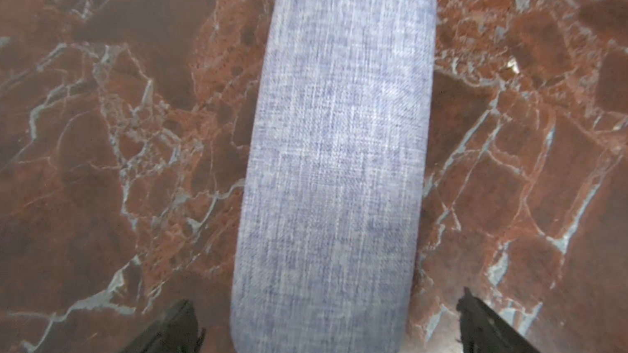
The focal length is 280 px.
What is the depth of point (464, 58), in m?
0.13
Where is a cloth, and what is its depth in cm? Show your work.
Pixel: (332, 194)
Edges: (250, 150), (423, 171)
Apparent span = sqrt((423 - 250)**2 + (171 - 150)**2) = 174 px
Real span ~ 5.9 cm
Depth = focal length * real span / apparent span = 280 * 5.9 / 174 = 9.5 cm
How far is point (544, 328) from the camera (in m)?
0.11
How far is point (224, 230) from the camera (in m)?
0.12
